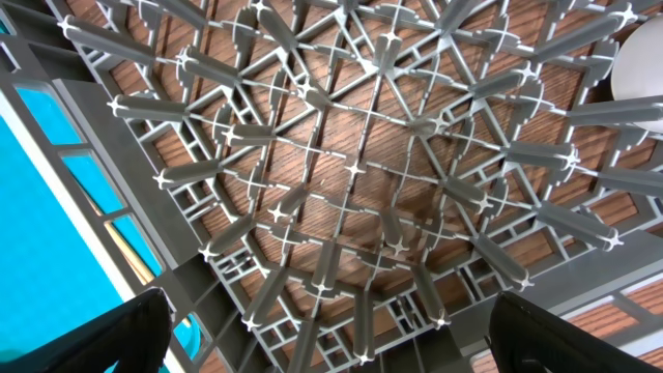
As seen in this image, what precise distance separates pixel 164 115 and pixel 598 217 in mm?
339

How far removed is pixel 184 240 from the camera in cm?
26.2

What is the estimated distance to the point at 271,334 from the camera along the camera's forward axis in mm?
295

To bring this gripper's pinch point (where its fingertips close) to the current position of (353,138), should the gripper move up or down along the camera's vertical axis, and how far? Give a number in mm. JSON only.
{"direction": "up", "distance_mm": 72}

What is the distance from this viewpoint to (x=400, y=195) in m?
0.275

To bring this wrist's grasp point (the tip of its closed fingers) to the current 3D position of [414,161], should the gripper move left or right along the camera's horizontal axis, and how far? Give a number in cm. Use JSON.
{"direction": "right", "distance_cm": 6.9}

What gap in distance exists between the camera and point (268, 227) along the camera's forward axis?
0.911 feet

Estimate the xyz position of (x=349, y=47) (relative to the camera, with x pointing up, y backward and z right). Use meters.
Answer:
(0.107, -0.261, 0.017)

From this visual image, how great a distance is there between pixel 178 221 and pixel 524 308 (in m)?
0.252

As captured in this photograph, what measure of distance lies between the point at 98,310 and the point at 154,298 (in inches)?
11.92

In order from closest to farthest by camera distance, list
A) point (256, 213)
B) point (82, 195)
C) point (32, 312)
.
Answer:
1. point (82, 195)
2. point (256, 213)
3. point (32, 312)

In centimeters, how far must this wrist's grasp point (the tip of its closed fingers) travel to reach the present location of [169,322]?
4.6

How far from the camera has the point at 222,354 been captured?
0.823 feet

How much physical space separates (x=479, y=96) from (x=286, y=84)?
0.482 ft

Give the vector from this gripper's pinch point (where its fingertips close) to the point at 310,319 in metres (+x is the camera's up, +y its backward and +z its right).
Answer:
(-0.081, -0.193, -0.015)

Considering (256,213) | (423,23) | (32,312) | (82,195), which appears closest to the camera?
(82,195)

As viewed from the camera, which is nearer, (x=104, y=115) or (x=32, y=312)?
(x=104, y=115)

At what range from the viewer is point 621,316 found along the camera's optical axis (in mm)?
272

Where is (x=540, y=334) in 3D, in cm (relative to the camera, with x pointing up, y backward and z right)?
(-3.3, -7.3, 4.6)

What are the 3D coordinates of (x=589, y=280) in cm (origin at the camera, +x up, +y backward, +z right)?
(-6.8, -23.5, 18.5)

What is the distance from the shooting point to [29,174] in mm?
306

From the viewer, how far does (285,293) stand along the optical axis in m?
0.295

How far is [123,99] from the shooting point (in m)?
0.201

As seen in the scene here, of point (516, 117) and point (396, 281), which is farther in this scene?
point (396, 281)

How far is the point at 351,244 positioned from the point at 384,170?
0.225ft

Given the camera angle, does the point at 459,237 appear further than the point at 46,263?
No

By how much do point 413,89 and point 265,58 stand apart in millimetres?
117
